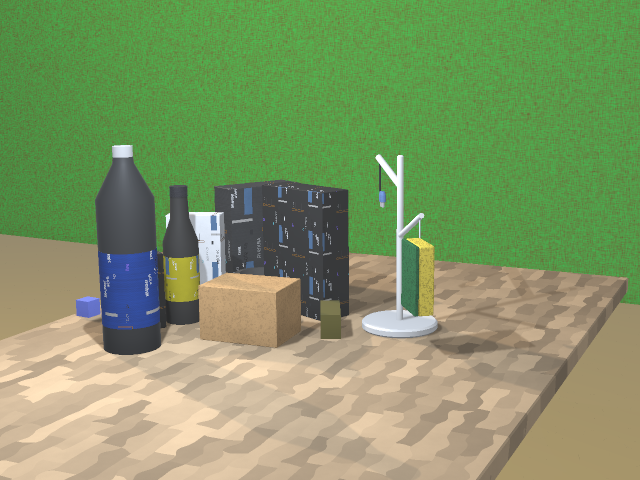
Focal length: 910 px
the block near [88, 307] depth (from camera) ... 1.58 m.
estimated depth of the box near [308, 241] ... 1.54 m.
d(the block near [88, 307], the box near [308, 241]) ... 0.40 m.
farther-by the point at [512, 103] vs the point at [397, 318] ... 2.92 m.
measured depth of the bottle near [181, 262] ... 1.51 m.
depth at the point at [312, 287] ... 1.55 m.
farther from viewpoint the point at [283, 414] vs the point at [280, 247] ... The point at [280, 247].
